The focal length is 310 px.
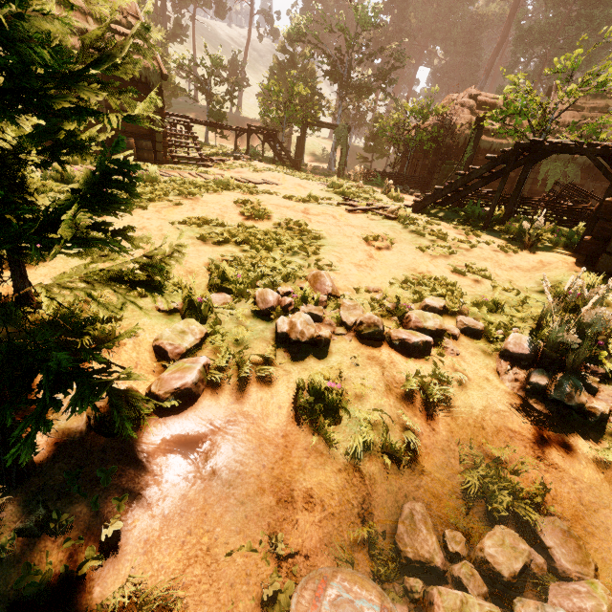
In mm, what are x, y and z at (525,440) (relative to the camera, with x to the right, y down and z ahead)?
(2510, 1537, 3500)

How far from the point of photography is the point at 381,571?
249 cm

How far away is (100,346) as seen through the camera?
1.57 metres

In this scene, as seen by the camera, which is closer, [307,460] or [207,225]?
[307,460]

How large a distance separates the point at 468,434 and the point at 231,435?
8.69 ft

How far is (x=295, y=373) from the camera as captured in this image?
3.53 meters

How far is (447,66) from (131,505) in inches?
2930

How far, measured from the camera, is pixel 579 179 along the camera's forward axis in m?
19.8

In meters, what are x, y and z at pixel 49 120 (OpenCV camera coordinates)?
(-2.17, -1.57, 2.59)

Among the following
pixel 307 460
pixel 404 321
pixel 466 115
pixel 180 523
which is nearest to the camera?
pixel 180 523

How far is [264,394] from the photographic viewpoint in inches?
130

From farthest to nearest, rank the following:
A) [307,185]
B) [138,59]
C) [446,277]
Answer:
[307,185], [446,277], [138,59]

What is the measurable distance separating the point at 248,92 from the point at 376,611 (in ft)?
273

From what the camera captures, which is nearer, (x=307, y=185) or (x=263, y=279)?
(x=263, y=279)

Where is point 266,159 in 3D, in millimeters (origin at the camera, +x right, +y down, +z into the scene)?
(-2742, -10141, 21141)

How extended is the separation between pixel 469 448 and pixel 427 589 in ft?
4.94

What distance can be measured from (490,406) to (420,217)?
6.60 meters

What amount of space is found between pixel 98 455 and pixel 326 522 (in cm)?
189

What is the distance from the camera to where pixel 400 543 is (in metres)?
2.62

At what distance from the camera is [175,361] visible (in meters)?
3.19

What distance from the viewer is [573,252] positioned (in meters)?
7.23

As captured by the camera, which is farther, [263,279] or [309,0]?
[309,0]

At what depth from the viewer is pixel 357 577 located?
2.34 metres
